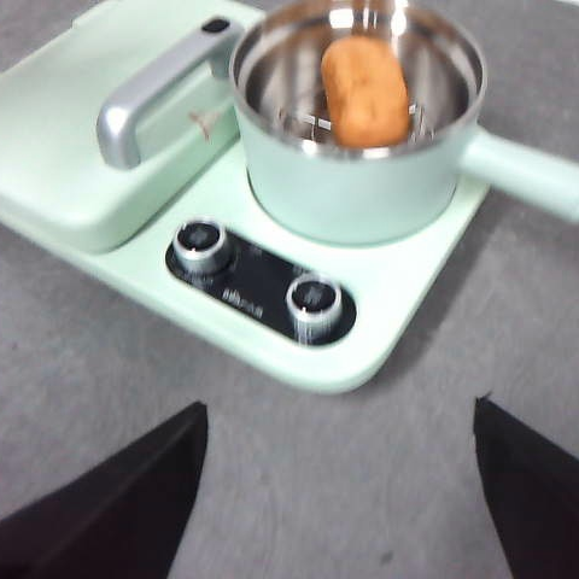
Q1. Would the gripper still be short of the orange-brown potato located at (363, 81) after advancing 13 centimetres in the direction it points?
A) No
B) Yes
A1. B

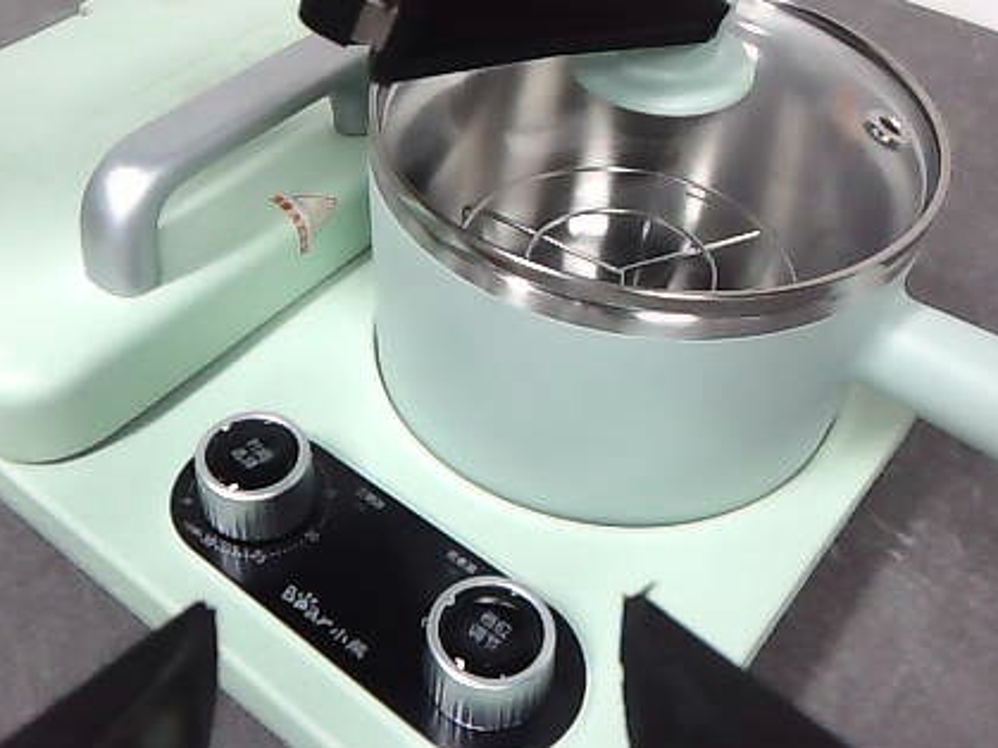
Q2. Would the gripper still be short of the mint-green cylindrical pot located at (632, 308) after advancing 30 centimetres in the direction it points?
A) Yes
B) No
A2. B

